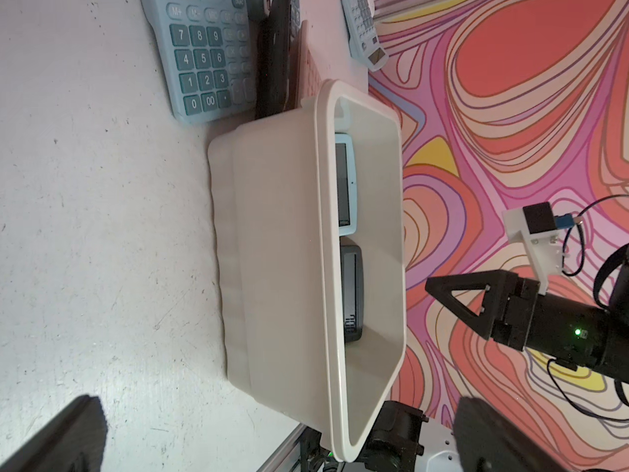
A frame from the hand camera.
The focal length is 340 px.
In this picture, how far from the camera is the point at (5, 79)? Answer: 7.2 inches
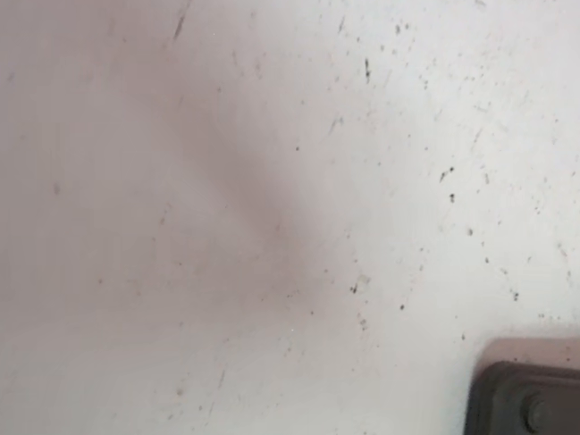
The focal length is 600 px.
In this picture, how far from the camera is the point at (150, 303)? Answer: 4.6 inches
